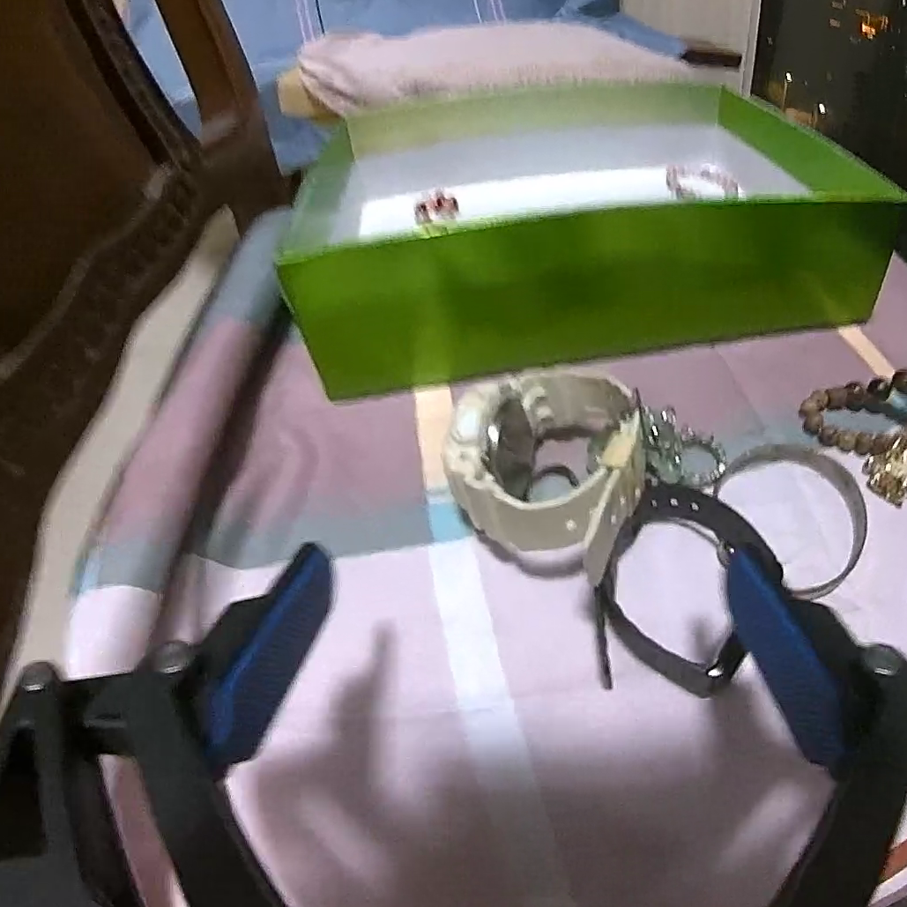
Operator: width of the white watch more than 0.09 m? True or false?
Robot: False.
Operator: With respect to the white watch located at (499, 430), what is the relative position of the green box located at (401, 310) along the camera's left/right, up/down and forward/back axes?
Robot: 0.038 m left, 0.042 m up and 0.030 m forward.
